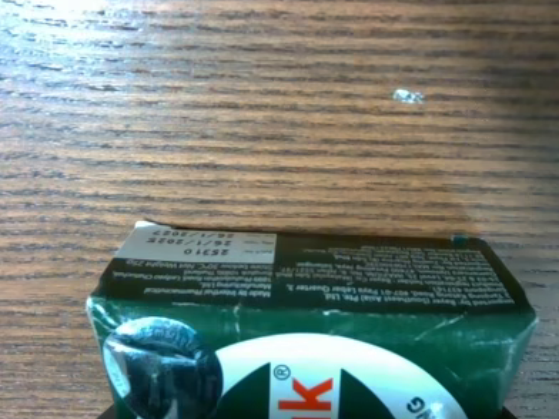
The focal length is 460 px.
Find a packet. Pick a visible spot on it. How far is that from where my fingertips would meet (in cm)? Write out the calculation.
Where the fingertips would meet: at (305, 408), depth ≈ 9.5 cm
Packet: at (313, 352), depth ≈ 6.5 cm
Forward = object depth - fingertip depth = 6.5 - 9.5 = -3.0 cm
Right of the fingertips ≈ 0.1 cm
Down from the fingertips ≈ -1.9 cm
Distance = √(forward² + right² + down²) = √((-3.0)² + 0.1² + (-1.9)²) = 3.6 cm
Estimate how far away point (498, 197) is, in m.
0.081
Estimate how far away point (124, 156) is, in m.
0.078
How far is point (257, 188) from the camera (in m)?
0.081
